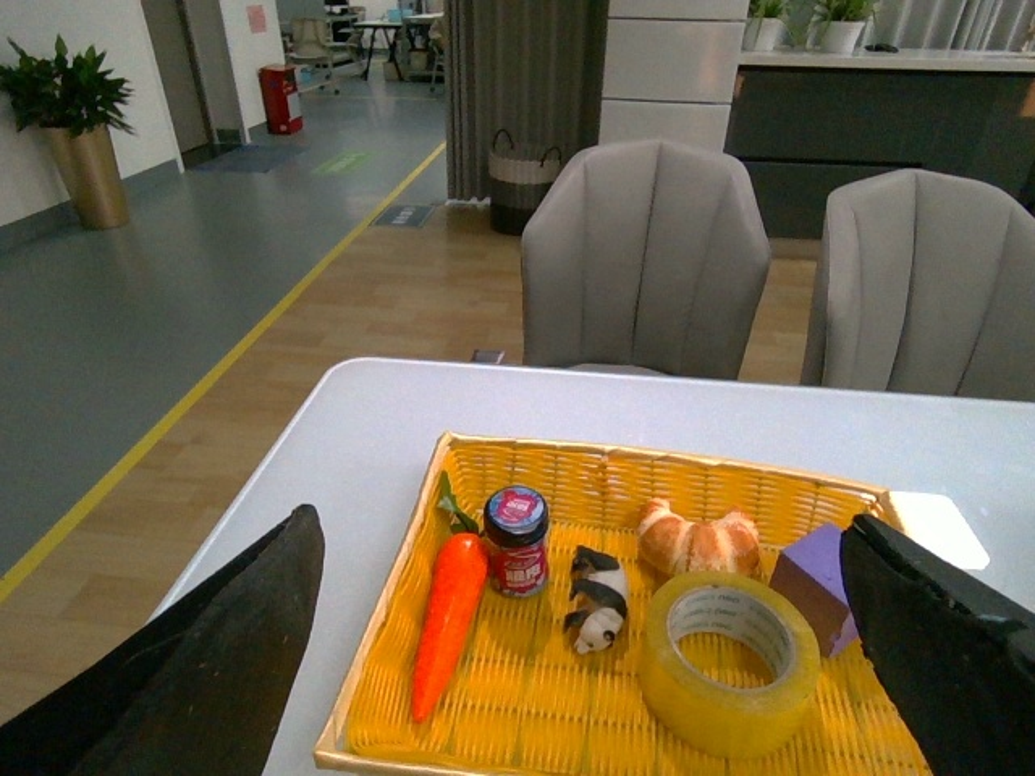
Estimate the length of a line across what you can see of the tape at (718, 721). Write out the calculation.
Real size ≈ 10.8 cm
Edges: (639, 655), (818, 679)
Size in pixels = √((818 - 639)² + (679 - 655)²) = 181 px
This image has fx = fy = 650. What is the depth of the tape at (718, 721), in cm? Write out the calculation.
Distance from the camera = focal length · real size / size in pixels = 650 · 10.8 / 181 = 38.8 cm
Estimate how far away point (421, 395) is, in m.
0.792
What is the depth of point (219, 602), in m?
0.075
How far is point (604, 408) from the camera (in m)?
0.773
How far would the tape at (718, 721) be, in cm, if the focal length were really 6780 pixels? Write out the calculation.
Distance from the camera = focal length · real size / size in pixels = 6780 · 10.8 / 181 = 404.6 cm
